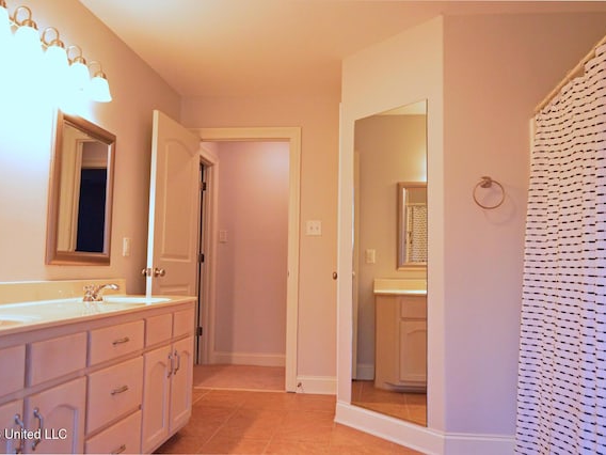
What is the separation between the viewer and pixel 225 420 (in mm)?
2800

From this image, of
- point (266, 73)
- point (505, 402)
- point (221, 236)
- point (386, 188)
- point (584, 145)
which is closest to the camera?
point (584, 145)

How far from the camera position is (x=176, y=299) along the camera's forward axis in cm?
238

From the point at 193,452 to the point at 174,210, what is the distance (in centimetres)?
159

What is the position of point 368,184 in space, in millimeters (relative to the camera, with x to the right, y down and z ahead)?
(423, -278, 2807)

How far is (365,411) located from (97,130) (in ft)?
7.52

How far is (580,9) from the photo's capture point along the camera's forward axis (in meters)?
2.33

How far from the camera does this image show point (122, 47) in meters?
2.80

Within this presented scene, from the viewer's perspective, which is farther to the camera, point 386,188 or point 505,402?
point 386,188

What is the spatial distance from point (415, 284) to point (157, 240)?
1.67 m

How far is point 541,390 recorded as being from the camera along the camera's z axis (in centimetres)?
181

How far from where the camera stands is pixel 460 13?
2420 mm

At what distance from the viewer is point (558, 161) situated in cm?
182

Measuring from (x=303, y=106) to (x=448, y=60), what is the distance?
1.41m

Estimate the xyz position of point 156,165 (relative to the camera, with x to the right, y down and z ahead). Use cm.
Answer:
(-97, -41, 292)

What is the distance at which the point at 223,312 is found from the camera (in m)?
4.51

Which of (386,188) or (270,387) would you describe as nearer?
(386,188)

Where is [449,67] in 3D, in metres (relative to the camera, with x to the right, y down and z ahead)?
(0.83, -0.90, 2.44)

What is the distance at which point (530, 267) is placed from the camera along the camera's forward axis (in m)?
2.01

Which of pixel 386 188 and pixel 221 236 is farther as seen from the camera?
pixel 221 236

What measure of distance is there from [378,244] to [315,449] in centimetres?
123

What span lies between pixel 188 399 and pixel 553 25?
290 cm

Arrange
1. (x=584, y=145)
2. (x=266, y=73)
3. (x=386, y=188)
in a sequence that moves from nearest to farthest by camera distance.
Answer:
(x=584, y=145)
(x=386, y=188)
(x=266, y=73)
